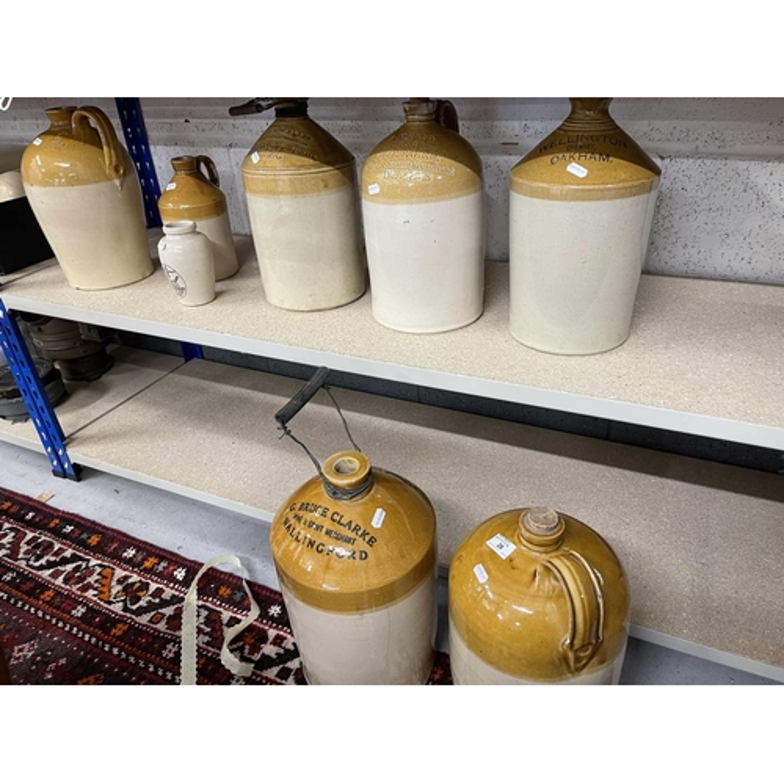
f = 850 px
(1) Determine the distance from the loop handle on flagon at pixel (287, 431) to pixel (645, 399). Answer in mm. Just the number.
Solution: 537
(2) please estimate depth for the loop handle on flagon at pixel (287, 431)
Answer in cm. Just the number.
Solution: 131.8
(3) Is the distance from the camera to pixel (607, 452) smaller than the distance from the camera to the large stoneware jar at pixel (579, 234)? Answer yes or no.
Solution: no
